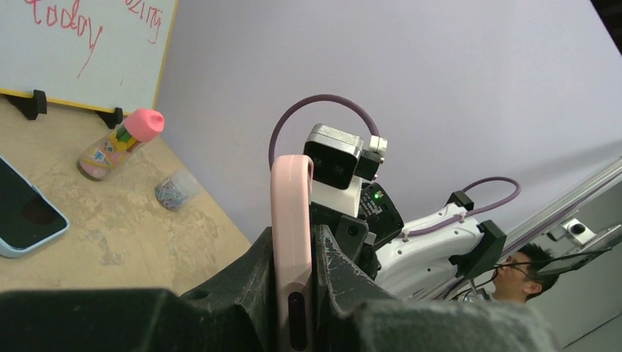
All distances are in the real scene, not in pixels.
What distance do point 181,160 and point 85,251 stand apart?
0.409 m

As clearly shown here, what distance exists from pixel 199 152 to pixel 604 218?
100.5 cm

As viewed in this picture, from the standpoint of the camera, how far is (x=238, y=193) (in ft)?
2.516

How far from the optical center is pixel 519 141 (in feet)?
2.395

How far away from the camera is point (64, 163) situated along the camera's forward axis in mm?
422

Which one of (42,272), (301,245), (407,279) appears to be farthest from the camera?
(407,279)

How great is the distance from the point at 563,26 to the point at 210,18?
30.34 inches

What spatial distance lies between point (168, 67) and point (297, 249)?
753mm

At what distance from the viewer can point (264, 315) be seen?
0.254 feet

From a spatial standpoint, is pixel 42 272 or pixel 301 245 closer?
pixel 301 245

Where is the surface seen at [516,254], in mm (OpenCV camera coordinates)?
(520, 194, 807)

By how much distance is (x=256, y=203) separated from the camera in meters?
0.771

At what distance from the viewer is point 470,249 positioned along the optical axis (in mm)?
447

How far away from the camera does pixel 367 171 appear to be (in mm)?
240

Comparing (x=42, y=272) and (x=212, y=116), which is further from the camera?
(x=212, y=116)

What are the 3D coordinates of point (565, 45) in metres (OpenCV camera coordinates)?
(0.546, -0.293, 0.683)

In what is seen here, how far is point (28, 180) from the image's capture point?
36.3 cm

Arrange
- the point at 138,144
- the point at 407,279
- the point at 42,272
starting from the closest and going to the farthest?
1. the point at 42,272
2. the point at 138,144
3. the point at 407,279

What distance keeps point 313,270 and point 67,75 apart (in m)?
0.540

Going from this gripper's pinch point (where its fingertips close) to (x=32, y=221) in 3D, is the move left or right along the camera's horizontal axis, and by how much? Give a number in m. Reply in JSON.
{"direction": "left", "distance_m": 0.285}

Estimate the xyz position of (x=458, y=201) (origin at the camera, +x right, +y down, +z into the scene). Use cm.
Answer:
(21.3, 3.3, 46.8)

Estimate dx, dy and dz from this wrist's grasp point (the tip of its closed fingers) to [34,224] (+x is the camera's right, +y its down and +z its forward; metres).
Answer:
(-0.283, 0.022, 0.175)

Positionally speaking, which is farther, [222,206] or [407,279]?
[222,206]

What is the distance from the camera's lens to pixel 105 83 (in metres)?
0.525

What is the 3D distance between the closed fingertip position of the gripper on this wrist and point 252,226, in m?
0.657

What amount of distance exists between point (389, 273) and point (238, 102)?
0.516m

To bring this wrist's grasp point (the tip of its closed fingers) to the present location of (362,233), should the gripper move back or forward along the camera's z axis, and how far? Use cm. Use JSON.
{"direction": "forward", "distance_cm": 7.7}
